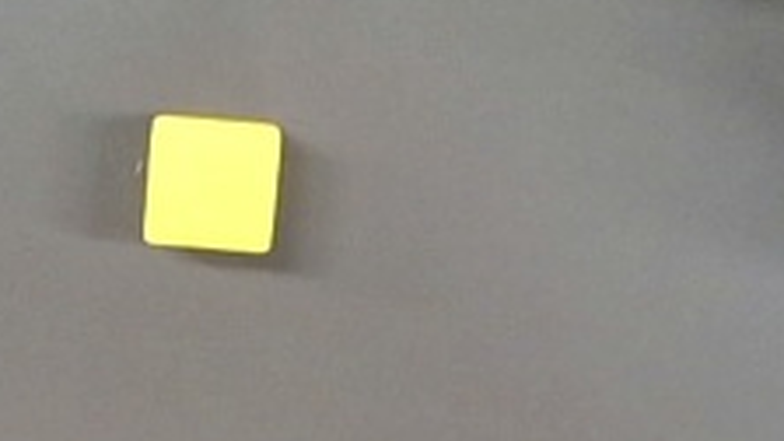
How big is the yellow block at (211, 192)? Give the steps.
Physical size ≈ 5.0 cm
Edge pixels: (206, 250), (218, 121)
Size in the image = √((218 - 206)² + (250 - 121)²) = 130 px
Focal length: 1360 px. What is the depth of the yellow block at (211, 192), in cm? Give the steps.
Depth = focal length · physical size / size in the image = 1360 · 5.0 / 130 = 52.3 cm
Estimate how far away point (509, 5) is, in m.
0.56
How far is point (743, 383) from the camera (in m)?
0.59
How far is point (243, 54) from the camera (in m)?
0.56
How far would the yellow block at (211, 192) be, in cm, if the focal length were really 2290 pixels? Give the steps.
Depth = focal length · physical size / size in the image = 2290 · 5.0 / 130 = 88.1 cm
